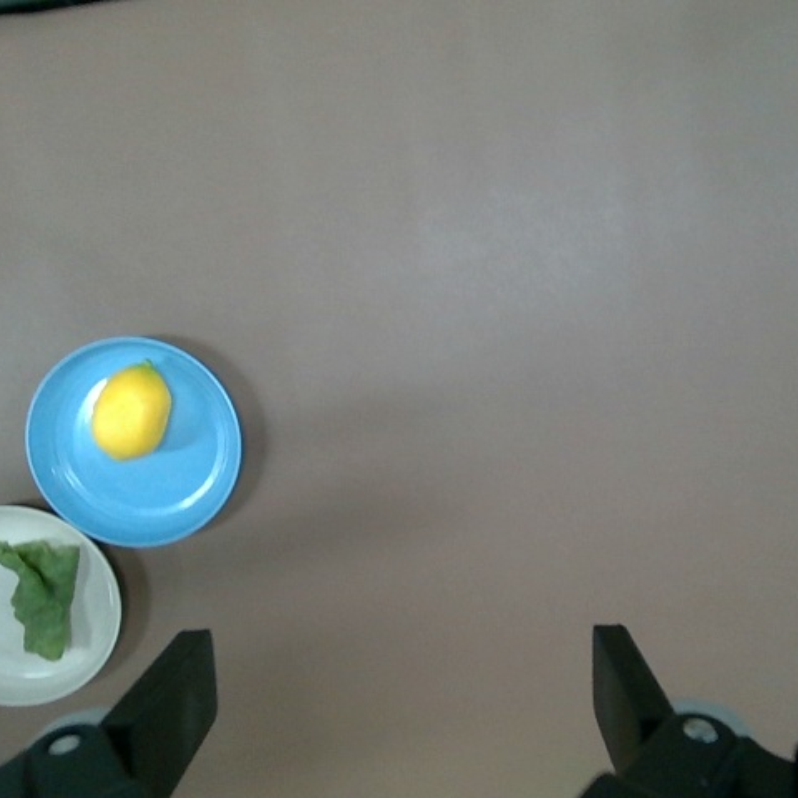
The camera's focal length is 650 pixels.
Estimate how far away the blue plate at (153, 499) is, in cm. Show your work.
Physical span ~ 19.7 cm
Edges: (25, 442), (240, 442)
Apparent span = 240 - 25 = 215 px
Distance from the camera = focal length * physical span / apparent span = 650 * 19.7 / 215 = 59.6 cm
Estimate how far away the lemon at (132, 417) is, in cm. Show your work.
Physical span ~ 7.6 cm
Edges: (117, 372), (144, 454)
Apparent span = sqrt((144 - 117)**2 + (454 - 372)**2) = 86 px
Distance from the camera = focal length * physical span / apparent span = 650 * 7.6 / 86 = 57.4 cm
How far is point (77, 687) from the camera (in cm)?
62.6
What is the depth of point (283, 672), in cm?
65.5
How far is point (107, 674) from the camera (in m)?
0.65
